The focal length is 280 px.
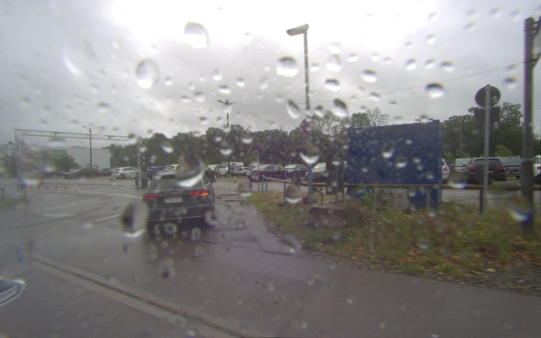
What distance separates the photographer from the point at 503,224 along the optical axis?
4942 millimetres

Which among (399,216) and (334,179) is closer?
(399,216)

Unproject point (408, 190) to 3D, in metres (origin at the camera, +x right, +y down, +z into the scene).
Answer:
(3.57, 0.41, 7.20)

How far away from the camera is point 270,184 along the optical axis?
66.3 feet

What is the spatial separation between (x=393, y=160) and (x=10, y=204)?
1587 cm

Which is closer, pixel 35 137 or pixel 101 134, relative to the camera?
pixel 35 137

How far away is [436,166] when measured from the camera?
23.4 feet

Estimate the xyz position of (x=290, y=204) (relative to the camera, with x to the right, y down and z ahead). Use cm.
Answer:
(63, 90, 861)

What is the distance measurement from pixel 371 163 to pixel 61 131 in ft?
54.8

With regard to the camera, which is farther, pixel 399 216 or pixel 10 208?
pixel 10 208

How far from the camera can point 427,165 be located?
285 inches

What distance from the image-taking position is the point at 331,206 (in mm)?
6040

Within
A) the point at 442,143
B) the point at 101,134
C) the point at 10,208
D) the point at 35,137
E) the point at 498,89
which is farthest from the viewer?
the point at 101,134

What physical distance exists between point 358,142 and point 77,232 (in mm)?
7906

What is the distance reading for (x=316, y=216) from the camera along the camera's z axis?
603 centimetres

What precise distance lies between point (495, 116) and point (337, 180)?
3351 millimetres

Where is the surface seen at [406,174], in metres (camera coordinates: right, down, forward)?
(3.69, 0.02, 7.54)

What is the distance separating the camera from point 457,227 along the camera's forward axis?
4.82 meters

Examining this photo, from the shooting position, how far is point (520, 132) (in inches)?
3103

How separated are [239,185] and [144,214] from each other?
1319 centimetres

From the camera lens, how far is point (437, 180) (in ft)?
23.3

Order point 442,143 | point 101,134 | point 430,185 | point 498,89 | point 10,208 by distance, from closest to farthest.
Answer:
point 498,89 → point 430,185 → point 442,143 → point 10,208 → point 101,134

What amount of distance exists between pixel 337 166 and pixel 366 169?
1887mm
